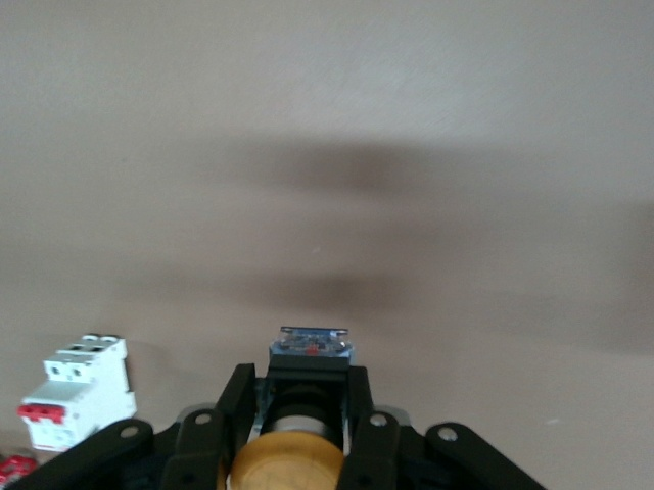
From the viewpoint of this photo, the yellow button at (288, 461) is 11.2 cm away.
Seen from the camera, the point at (77, 223) lies at a depth of 29.9 cm.
The estimated depth of the point at (334, 30) from the camera is 24.4 cm.
In this image, the depth of the point at (30, 47) is roughly 26.6 cm.
